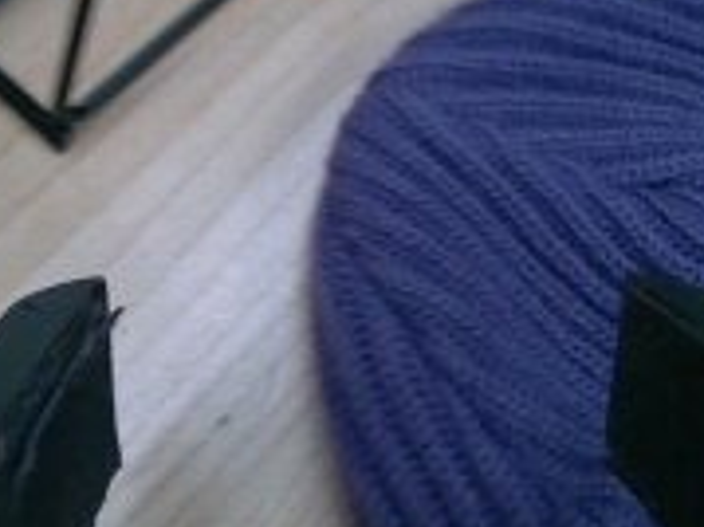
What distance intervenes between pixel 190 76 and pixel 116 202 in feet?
0.102

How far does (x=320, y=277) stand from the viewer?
0.157 metres

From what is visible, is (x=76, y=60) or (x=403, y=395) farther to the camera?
(x=76, y=60)

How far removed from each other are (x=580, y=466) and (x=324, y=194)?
0.066 m

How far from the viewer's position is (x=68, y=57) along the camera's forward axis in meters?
0.166

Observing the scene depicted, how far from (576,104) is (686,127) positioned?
2.1 centimetres

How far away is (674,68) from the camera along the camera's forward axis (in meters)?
0.171

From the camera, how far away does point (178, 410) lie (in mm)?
150

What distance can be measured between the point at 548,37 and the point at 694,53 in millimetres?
28

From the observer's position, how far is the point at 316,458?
151mm

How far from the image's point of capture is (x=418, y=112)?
16.2 cm

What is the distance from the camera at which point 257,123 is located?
6.72 inches

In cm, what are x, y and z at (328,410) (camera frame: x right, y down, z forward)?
(-0.5, 2.6, 15.2)

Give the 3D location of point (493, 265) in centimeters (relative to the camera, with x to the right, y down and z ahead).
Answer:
(2.4, 0.0, 15.2)

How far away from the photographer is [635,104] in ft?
0.552

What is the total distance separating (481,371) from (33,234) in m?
0.085

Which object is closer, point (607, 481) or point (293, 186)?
point (607, 481)

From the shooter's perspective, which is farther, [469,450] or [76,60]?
[76,60]

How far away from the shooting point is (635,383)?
100 mm

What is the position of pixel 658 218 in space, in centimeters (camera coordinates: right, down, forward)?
(5.5, -0.8, 15.9)

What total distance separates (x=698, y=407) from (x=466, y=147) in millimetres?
80
